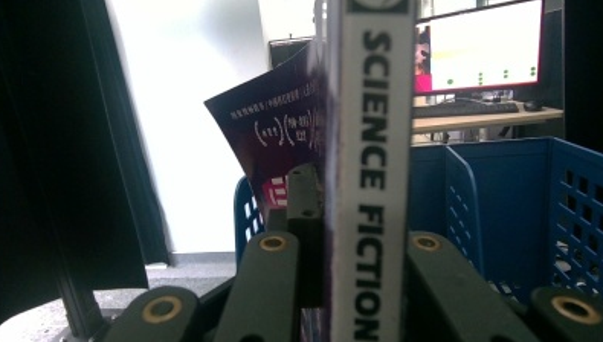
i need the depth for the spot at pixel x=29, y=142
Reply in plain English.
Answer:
It's roughly 1.24 m from the lens.
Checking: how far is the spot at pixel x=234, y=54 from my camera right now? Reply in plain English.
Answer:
Estimated at 1.67 m.
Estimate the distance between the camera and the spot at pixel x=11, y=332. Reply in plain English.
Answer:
Approximately 1.50 m.
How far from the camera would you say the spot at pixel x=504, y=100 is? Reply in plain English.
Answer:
Maybe 1.49 m.
